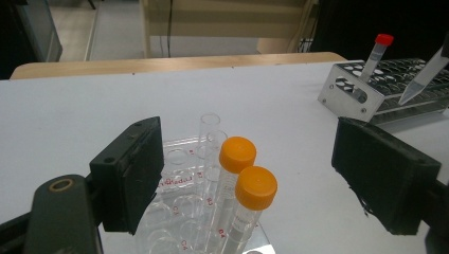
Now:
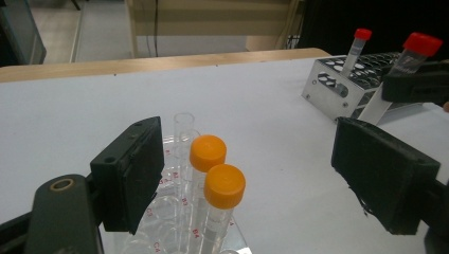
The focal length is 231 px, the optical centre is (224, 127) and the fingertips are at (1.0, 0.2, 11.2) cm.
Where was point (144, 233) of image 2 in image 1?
[166, 231]
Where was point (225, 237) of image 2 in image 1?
[250, 238]
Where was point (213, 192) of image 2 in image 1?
[246, 193]
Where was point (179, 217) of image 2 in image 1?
[203, 216]
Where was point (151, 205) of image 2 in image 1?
[177, 203]
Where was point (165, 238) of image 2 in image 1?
[190, 237]
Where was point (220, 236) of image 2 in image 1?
[246, 237]
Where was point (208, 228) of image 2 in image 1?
[234, 228]
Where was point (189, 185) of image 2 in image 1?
[211, 186]
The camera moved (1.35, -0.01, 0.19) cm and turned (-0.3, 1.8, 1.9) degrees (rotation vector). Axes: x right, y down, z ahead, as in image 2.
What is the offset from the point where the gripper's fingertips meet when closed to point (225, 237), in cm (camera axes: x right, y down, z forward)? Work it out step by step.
In image 1: (250, 238)
Lens distortion: small
Without the rotation = (250, 238) rotated by (0.3, -1.8, -1.9) degrees = (246, 235)
Parallax in x = 246 − 225 = 21 px
Pixels from centre = 246 − 224 = 22 px
Depth = (focal length × move right − pixels from centre × move ahead) ÷ parallax = (231 × 1.35 − 22 × 0.19) ÷ 21 = (311.85 − 4.18) ÷ 21 = 307.67 ÷ 21 = 14.7 cm
Right of the camera = (x − centre x) × depth ÷ focal length = (225 − 224) × 14.7 ÷ 231 = 0.1 cm
Down from the camera = (y − centre y) × depth ÷ focal length = (237 − 127) × 14.7 ÷ 231 = 7.0 cm
Offset = (right, down, depth) − fingertips = (0.1, 7.0, 14.7) − (1.0, 0.2, 11.2) = (-0.9, 6.8, 3.5) cm
Between the fingers? no
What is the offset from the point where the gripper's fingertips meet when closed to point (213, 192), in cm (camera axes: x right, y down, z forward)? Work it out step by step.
In image 1: (246, 193)
Lens distortion: small
Without the rotation = (246, 193) rotated by (0.3, -1.8, -1.9) degrees = (241, 191)
Parallax in x = 241 − 213 = 28 px
Pixels from centre = 241 − 224 = 17 px
Depth = (focal length × move right − pixels from centre × move ahead) ÷ parallax = (231 × 1.35 − 17 × 0.19) ÷ 28 = (311.85 − 3.23) ÷ 28 = 308.62 ÷ 28 = 11.0 cm
Right of the camera = (x − centre x) × depth ÷ focal length = (213 − 224) × 11.0 ÷ 231 = -0.5 cm
Down from the camera = (y − centre y) × depth ÷ focal length = (192 − 127) × 11.0 ÷ 231 = 3.1 cm
Offset = (right, down, depth) − fingertips = (-0.5, 3.1, 11.0) − (1.0, 0.2, 11.2) = (-1.5, 2.9, -0.2) cm
Between the fingers? no
